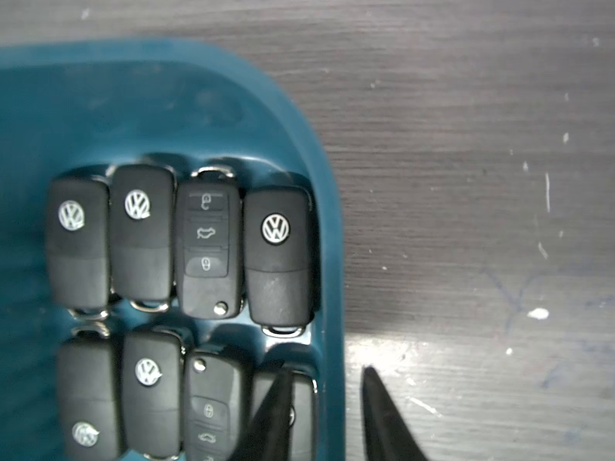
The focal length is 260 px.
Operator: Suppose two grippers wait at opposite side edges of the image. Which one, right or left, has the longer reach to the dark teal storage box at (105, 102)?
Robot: Right
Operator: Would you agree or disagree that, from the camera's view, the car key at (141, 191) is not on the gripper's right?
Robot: Agree
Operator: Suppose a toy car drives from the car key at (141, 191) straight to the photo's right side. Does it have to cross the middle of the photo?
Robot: Yes
